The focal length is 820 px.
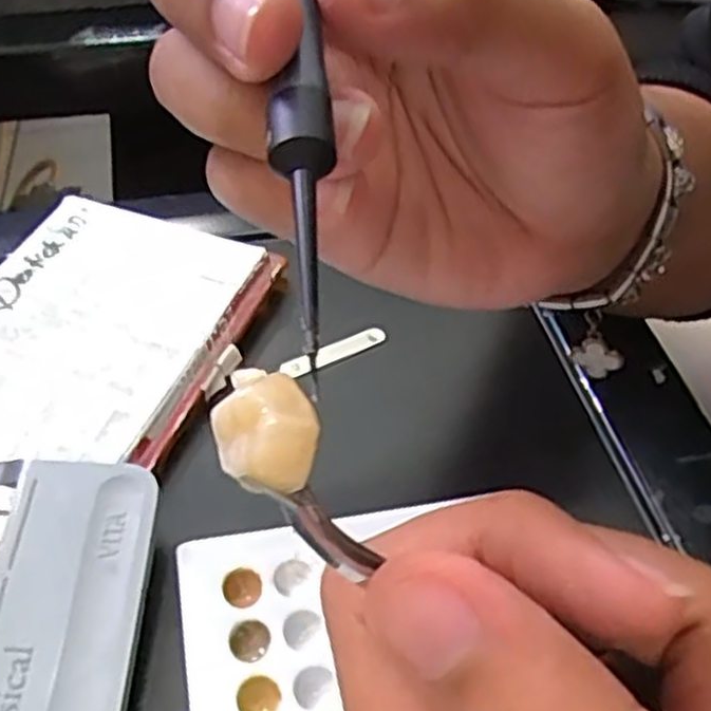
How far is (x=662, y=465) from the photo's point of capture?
0.25 m

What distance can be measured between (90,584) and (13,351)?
0.09 m

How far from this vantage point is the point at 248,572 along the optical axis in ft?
0.70

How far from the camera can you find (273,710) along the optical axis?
0.627 feet

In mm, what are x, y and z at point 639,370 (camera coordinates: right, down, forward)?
(91, 4, 278)

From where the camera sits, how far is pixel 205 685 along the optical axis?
0.19 metres

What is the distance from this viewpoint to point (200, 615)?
20.4 cm

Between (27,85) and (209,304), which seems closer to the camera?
(209,304)

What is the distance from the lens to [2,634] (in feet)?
0.63

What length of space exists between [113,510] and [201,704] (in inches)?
2.03

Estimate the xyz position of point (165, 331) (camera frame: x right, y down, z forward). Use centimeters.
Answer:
(-6.2, -0.8, 26.3)

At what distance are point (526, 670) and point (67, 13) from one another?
33.7 cm

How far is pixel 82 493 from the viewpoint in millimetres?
213

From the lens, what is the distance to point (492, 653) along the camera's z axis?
0.292ft

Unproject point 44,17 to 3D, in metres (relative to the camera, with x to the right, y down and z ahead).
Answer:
(-0.135, -0.146, 0.336)

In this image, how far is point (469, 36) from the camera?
0.12 metres

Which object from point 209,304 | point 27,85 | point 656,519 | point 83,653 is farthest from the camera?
point 27,85

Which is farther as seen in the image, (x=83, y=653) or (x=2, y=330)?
(x=2, y=330)

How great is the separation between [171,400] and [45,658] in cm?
8.2

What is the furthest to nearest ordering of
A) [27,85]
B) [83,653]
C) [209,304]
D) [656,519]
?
[27,85] > [209,304] > [656,519] > [83,653]

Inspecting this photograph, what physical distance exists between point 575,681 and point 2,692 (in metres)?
0.15
